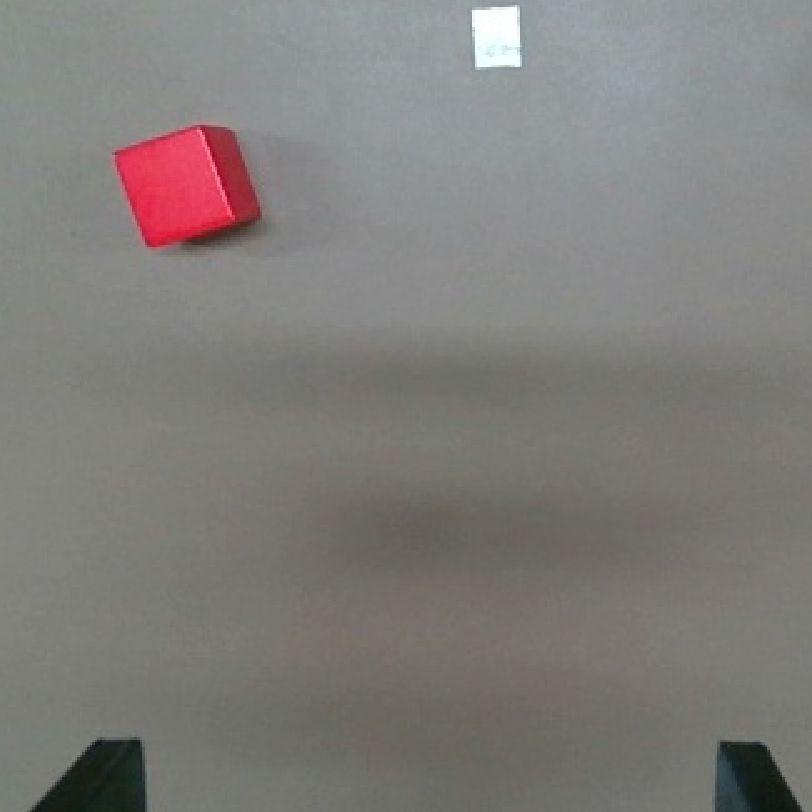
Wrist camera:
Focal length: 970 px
[request] in this photo, which way does the red block seen at (183,181) have to slide to end up at the small white tag: right or left?
[reply] Right.
[request] To place the red block seen at (183,181) at the small white tag, would a person move it down or up in the picture?
[reply] Up.
